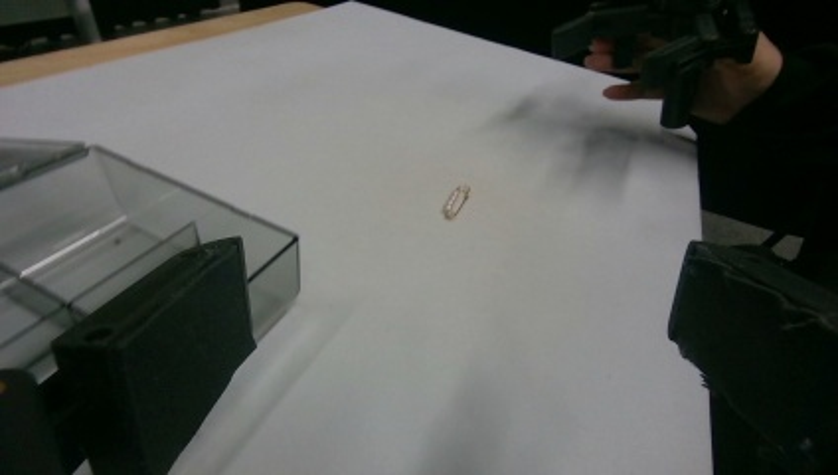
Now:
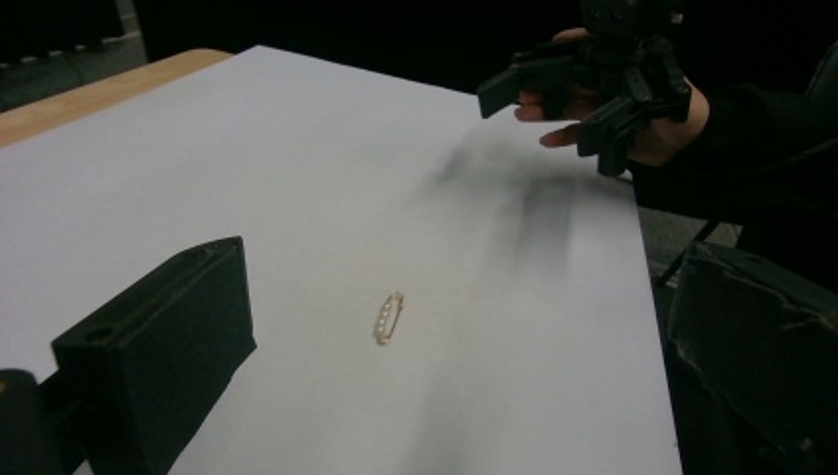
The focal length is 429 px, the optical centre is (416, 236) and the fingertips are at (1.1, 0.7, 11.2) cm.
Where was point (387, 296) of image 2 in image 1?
[456, 187]
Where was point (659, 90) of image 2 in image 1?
[726, 31]
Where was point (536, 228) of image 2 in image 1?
[596, 164]
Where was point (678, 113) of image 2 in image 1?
[744, 55]
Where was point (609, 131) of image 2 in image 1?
[672, 66]
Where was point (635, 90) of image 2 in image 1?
[703, 31]
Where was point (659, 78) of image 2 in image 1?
[729, 21]
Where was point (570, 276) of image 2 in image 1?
[623, 201]
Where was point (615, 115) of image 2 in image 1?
[680, 51]
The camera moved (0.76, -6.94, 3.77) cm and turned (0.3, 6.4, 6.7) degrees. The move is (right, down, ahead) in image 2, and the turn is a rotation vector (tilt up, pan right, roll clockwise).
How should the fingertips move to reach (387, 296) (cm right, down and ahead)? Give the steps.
In image 1: (456, 187)
Lens distortion: small
With the camera's turn undone = (456, 187) rotated by (-0.3, -6.4, -6.7) degrees = (402, 188)
Disparity in y = 188 - 296 = -108 px
Pixels from centre = 188 - 236 = -48 px
Depth = (focal length × move down - pixels from centre × move ahead) / disparity = (429 × (-6.94) - (-48) × 3.77) / (-108) = (-2977.26 - (-180.96)) / (-108) = -2796.3 / (-108) = 25.9 cm
Right of the camera = (x - centre x) × depth / focal length = (387 - 416) × 25.9 / 429 = -1.8 cm
Down from the camera = (y - centre y) × depth / focal length = (296 - 236) × 25.9 / 429 = 3.6 cm
From the fingertips = (right, down, depth) - fingertips = (-1.8, 3.6, 25.9) - (1.1, 0.7, 11.2) = (-2.9, 2.9, 14.7) cm
Between the fingers? no
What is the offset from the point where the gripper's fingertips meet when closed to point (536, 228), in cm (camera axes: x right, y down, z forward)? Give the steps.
In image 1: (596, 164)
Lens distortion: small
With the camera's turn undone = (596, 164) rotated by (-0.3, -6.4, -6.7) degrees = (533, 152)
Disparity in y = 152 - 228 = -76 px
Pixels from centre = 152 - 236 = -84 px
Depth = (focal length × move down - pixels from centre × move ahead) / disparity = (429 × (-6.94) - (-84) × 3.77) / (-76) = (-2977.26 - (-316.68)) / (-76) = -2660.58 / (-76) = 35.0 cm
Right of the camera = (x - centre x) × depth / focal length = (536 - 416) × 35.0 / 429 = 9.8 cm
Down from the camera = (y - centre y) × depth / focal length = (228 - 236) × 35.0 / 429 = -0.7 cm
From the fingertips = (right, down, depth) - fingertips = (9.8, -0.7, 35.0) - (1.1, 0.7, 11.2) = (8.7, -1.4, 23.8) cm
Between the fingers? no
